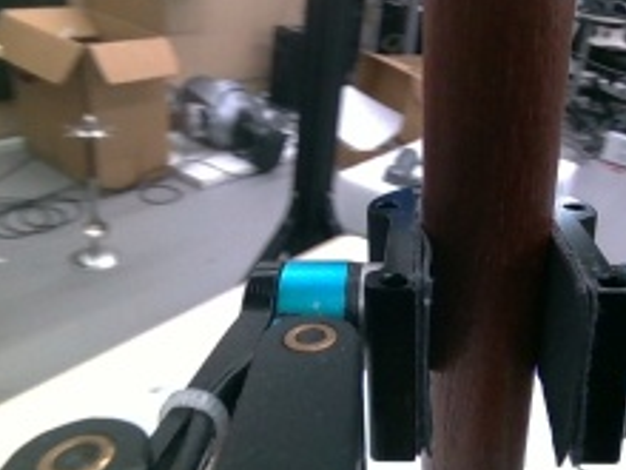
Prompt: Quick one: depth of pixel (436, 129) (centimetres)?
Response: It's roughly 8.5 centimetres from the lens.

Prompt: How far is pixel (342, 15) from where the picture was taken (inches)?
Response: Around 53.9 inches.

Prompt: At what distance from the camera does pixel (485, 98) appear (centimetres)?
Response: Roughly 7.9 centimetres.

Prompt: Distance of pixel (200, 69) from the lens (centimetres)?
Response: The camera is 303.2 centimetres from pixel (200, 69).

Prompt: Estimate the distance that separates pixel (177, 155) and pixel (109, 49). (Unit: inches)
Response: approx 23.6 inches

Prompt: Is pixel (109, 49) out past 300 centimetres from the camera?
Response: No.

